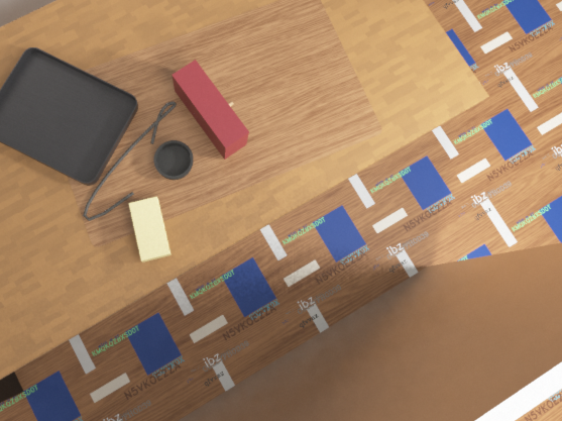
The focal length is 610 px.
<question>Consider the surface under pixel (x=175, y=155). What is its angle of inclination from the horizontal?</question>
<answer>Approximately 0°</answer>
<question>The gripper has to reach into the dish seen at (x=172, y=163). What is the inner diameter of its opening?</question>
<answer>Approximately 5.7 centimeters</answer>
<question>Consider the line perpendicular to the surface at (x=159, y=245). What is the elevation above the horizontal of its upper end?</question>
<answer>Approximately 90°</answer>
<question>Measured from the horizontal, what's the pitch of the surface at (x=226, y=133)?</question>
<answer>Approximately 0°</answer>
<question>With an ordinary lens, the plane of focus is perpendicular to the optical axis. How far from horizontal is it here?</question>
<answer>Approximately 11°</answer>
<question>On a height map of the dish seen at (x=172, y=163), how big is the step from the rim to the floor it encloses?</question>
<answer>Approximately 1.5 centimeters</answer>
